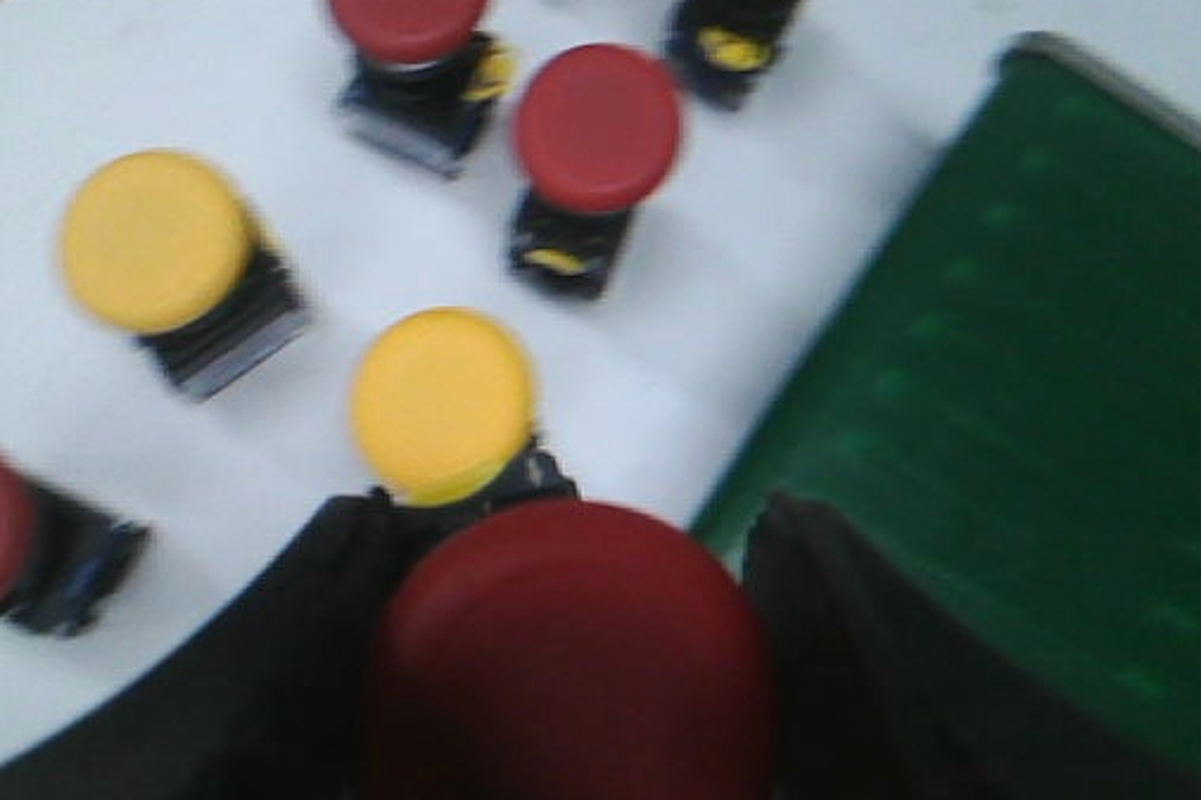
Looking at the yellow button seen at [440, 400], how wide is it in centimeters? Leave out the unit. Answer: 3.8
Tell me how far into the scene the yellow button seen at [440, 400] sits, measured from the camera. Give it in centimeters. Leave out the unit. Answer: 23.2
